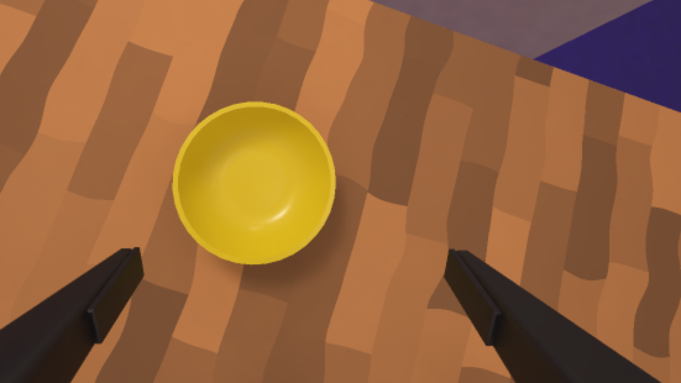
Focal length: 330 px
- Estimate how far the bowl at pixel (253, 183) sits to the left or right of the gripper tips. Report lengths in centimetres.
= 2.6 left
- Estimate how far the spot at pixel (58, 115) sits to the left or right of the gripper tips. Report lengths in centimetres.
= 15.0 left
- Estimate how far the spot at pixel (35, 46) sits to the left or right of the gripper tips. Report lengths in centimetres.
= 16.9 left
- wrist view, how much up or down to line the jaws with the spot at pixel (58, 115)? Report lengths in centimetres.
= 1.8 up
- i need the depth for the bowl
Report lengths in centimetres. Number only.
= 21.6
